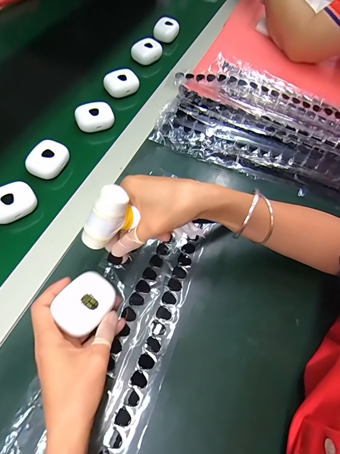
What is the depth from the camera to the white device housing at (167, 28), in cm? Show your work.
Opposite edges: (166, 16), (166, 43)
Actual size across the view ≈ 5.7 cm
Apparent size = 43 - 16 = 27 px
Focal length ≈ 270 px
Distance from the camera = focal length * actual size / apparent size = 270 * 5.7 / 27 = 57.0 cm
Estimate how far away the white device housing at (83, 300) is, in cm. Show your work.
Opposite edges: (106, 279), (59, 328)
Actual size across the view ≈ 6.6 cm
Apparent size = sqrt((106 - 59)^2 + (328 - 279)^2) = 68 px
Distance from the camera = focal length * actual size / apparent size = 270 * 6.6 / 68 = 26.2 cm
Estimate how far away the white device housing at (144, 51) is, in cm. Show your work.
Opposite edges: (130, 51), (162, 51)
Actual size across the view ≈ 6.3 cm
Apparent size = 162 - 130 = 32 px
Distance from the camera = focal length * actual size / apparent size = 270 * 6.3 / 32 = 53.2 cm
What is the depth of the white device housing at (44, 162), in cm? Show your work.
Opposite edges: (59, 143), (34, 176)
Actual size across the view ≈ 6.0 cm
Apparent size = sqrt((59 - 34)^2 + (176 - 143)^2) = 41 px
Distance from the camera = focal length * actual size / apparent size = 270 * 6.0 / 41 = 39.5 cm
